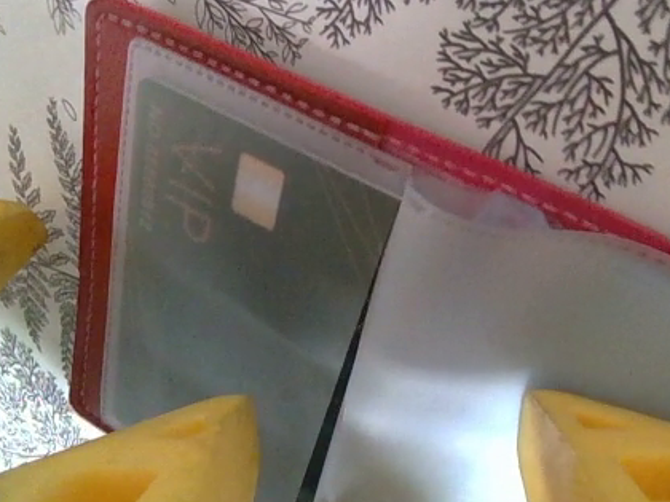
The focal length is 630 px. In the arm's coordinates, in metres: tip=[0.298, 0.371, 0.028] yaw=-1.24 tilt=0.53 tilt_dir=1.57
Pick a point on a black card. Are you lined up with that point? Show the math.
Black card: pixel (252, 249)
Where the gripper would land: (411, 396)
Error right in the image ≈ -0.029 m
Error up in the image ≈ 0.020 m
Image right, in the arm's axes = (cos(yaw), sin(yaw)) = (cos(-1.24), sin(-1.24)) = (0.325, -0.946)
Image up, in the arm's axes = (-sin(yaw), cos(yaw)) = (0.946, 0.325)
Move = error right × image right + error up × image up = -0.029 × (0.325, -0.946) + 0.020 × (0.946, 0.325) = (0.009, 0.034) m
Target = tip + move = (0.298, 0.371) + (0.009, 0.034) = (0.307, 0.405) m
Distance to move = √(0.009² + 0.034²) = 0.035 m
Lined up (within 0.02 m)? 0.035 ≥ 0.02, so no
